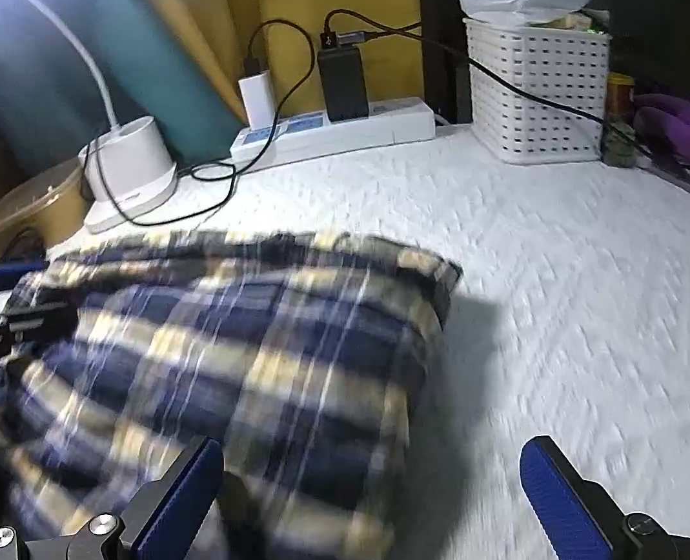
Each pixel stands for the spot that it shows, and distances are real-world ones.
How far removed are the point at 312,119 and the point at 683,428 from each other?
1.229ft

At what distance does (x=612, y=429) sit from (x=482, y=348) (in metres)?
0.069

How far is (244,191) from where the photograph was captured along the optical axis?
33.2 cm

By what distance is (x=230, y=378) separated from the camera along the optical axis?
5.14 inches

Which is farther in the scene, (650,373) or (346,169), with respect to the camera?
(346,169)

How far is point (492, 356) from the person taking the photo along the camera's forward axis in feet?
0.540

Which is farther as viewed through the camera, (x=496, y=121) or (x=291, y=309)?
(x=496, y=121)

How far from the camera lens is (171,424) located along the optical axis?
0.407 ft

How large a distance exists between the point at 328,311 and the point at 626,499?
135mm

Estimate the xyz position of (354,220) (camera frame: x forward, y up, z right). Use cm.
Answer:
(26.4, 4.0, 0.6)

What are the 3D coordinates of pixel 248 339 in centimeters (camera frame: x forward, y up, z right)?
(14.0, -2.1, -3.5)

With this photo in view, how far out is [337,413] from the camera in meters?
0.120

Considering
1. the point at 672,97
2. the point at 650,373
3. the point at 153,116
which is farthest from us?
the point at 153,116

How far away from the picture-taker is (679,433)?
11.3cm

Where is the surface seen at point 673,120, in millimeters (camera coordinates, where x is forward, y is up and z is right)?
(245, 159, 287)

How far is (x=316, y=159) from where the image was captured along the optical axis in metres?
0.355

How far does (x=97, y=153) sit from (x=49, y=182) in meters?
0.082

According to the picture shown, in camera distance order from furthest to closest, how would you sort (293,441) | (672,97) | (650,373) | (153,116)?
(153,116) > (672,97) > (650,373) > (293,441)

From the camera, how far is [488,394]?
0.151 metres

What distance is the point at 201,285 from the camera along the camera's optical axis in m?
0.165

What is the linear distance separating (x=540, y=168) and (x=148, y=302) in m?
0.287

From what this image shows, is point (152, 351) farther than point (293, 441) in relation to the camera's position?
Yes

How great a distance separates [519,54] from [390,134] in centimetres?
14.4
